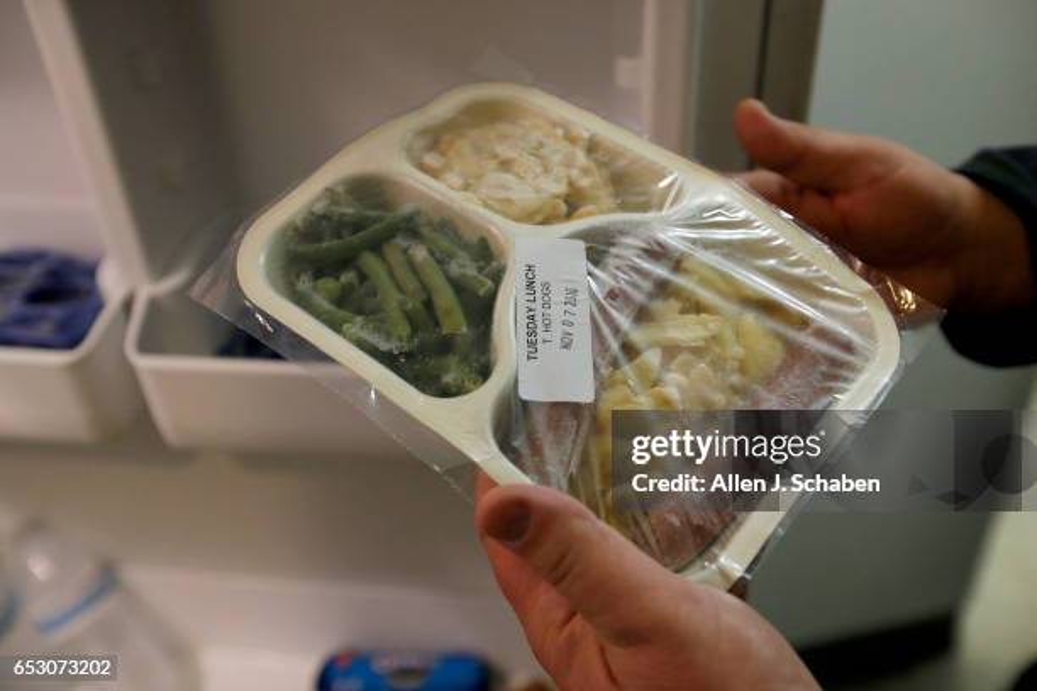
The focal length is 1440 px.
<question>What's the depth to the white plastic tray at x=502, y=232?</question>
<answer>50.1 cm</answer>
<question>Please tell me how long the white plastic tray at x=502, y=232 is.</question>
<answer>22.3 cm</answer>
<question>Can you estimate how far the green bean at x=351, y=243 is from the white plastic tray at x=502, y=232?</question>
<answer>5.2 cm</answer>
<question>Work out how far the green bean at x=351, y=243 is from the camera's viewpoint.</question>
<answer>50.0 cm</answer>
